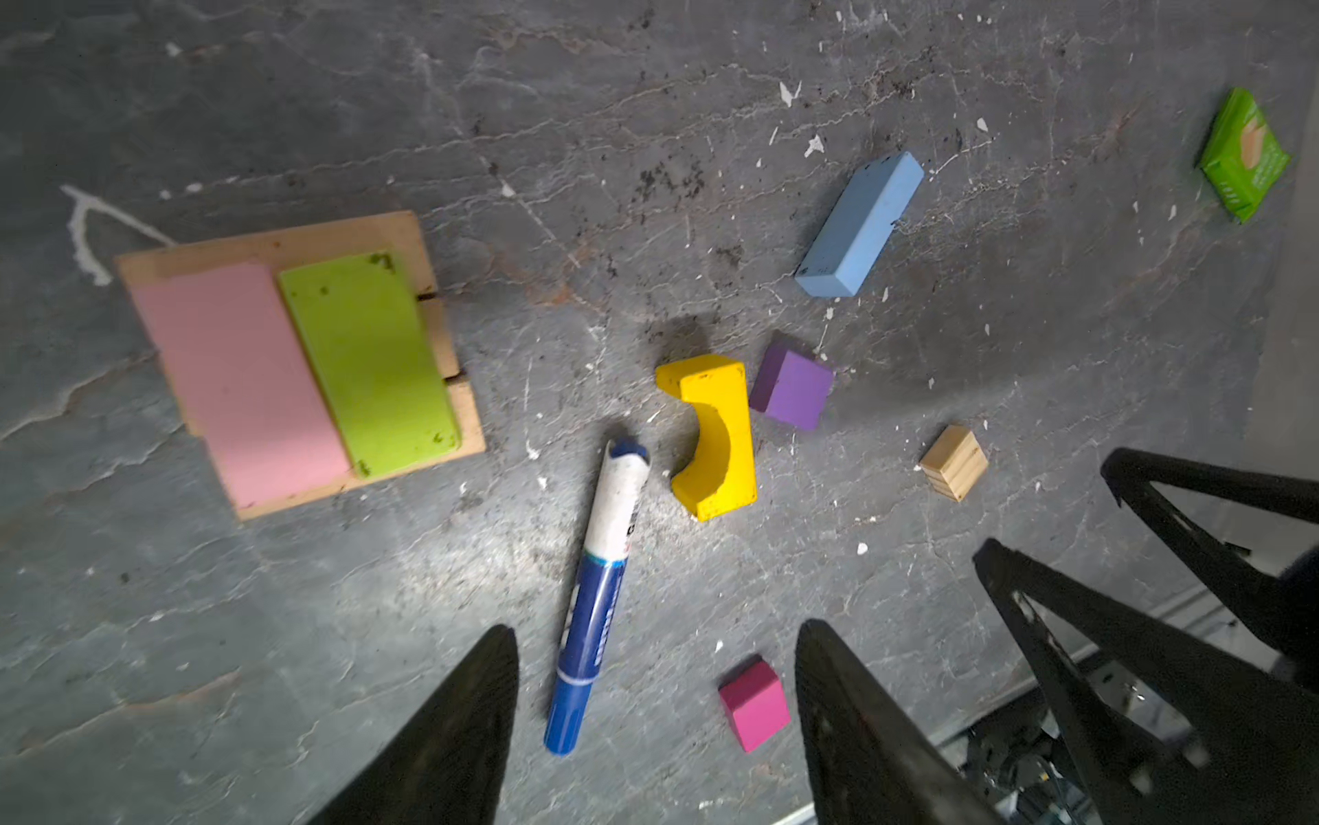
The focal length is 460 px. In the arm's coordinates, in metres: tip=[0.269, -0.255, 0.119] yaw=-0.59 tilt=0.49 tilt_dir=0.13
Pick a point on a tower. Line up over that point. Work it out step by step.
Tower: pixel (307, 366)
Going straight down, the gripper lands at: (556, 483)
Error right in the image ≈ -0.074 m
Error up in the image ≈ 0.051 m
Image right, in the arm's axes = (cos(yaw), sin(yaw)) = (cos(-0.59), sin(-0.59)) = (0.831, -0.556)
Image up, in the arm's axes = (-sin(yaw), cos(yaw)) = (0.556, 0.831)
Move = error right * image right + error up * image up = -0.074 * (0.831, -0.556) + 0.051 * (0.556, 0.831) = (-0.033, 0.084) m
New position = tip + move = (0.269, -0.255) + (-0.033, 0.084) = (0.236, -0.171) m
Length of the move = sqrt((-0.033)^2 + 0.084^2) = 0.090 m
Lined up before moving (within 0.02 m)? 0.090 >= 0.02, so no
